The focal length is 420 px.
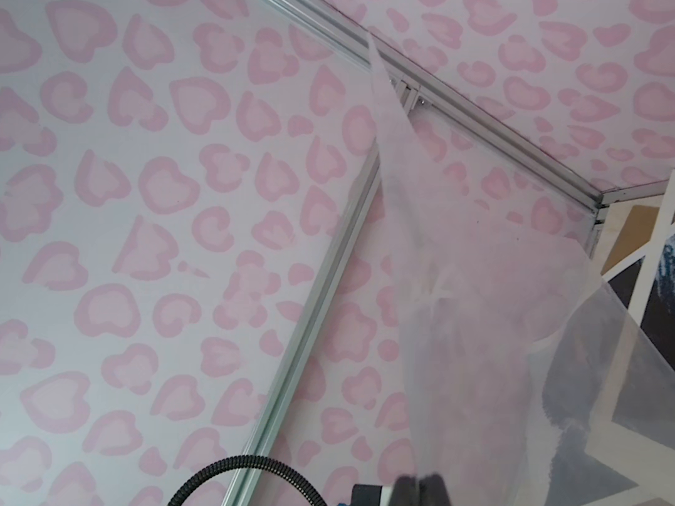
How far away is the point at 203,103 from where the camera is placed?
62.4cm

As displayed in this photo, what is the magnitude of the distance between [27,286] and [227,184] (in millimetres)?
258

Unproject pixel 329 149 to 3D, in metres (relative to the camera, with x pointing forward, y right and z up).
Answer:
(0.651, -0.006, 0.145)

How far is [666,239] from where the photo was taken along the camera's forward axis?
0.51 meters

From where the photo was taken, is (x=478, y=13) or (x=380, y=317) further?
(x=380, y=317)

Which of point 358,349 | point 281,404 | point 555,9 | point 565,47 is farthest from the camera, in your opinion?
point 358,349

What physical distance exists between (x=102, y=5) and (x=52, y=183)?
22.0cm

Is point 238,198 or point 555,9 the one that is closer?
point 555,9

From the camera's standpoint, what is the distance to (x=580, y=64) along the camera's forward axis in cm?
47.3

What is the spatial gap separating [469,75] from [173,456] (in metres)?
0.65

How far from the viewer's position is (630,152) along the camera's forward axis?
0.56m

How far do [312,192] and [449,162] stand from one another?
233 mm

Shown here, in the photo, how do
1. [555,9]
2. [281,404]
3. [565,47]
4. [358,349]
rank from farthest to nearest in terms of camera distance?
[358,349] > [281,404] > [565,47] > [555,9]

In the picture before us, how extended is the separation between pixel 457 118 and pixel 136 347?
55.9 centimetres

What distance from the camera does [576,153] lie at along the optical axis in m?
0.64

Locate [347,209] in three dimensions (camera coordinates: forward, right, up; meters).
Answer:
(0.621, 0.020, 0.059)

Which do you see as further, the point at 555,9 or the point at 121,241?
the point at 121,241

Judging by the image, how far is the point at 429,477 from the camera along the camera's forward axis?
88mm

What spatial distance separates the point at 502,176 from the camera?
701mm

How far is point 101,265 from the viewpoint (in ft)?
1.98

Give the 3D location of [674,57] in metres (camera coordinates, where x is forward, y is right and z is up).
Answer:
(0.395, 0.360, 0.197)

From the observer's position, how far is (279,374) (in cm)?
59.4

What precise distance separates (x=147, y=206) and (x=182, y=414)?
0.27 metres
